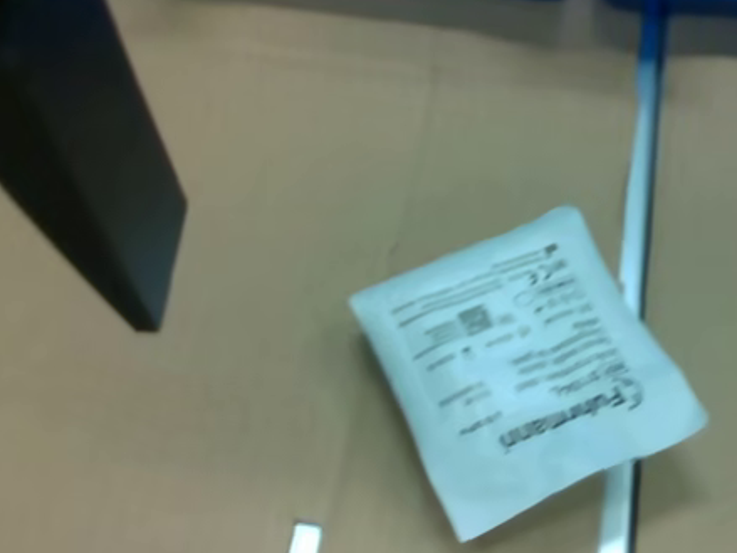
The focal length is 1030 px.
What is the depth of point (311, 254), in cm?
33.2
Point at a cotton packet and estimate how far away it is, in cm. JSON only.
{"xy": [527, 368], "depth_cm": 28.1}
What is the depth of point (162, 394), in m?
0.307
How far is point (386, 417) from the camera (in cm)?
30.3
